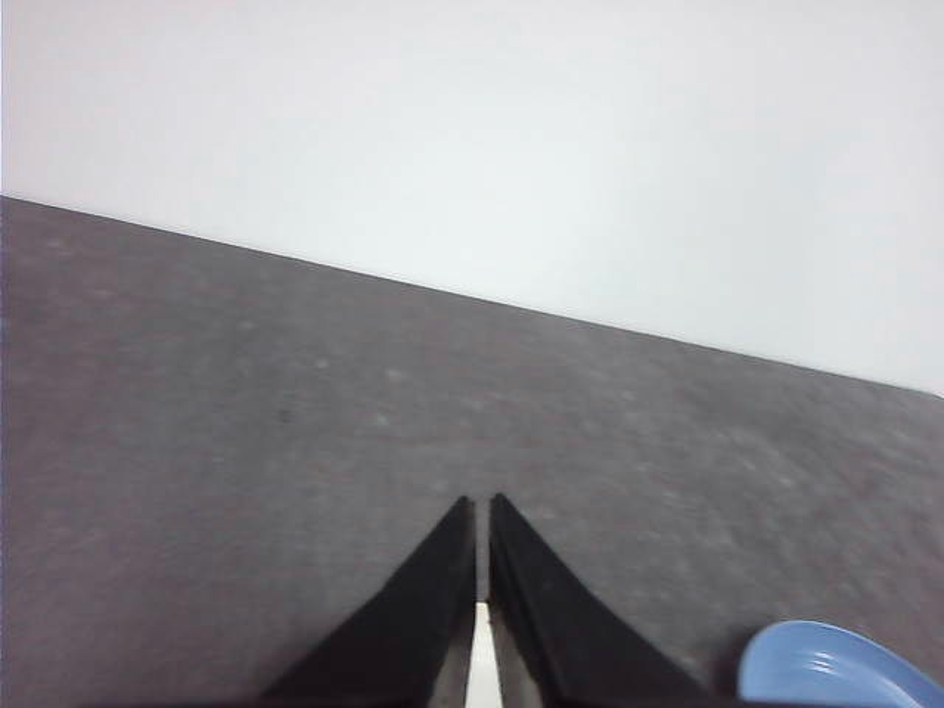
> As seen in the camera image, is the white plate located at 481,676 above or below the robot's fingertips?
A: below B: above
A
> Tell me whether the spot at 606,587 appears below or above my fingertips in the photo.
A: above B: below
B
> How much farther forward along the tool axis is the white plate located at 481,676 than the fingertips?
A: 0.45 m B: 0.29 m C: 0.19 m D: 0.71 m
C
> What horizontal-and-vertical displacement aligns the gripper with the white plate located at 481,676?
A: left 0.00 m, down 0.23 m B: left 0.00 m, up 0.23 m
A
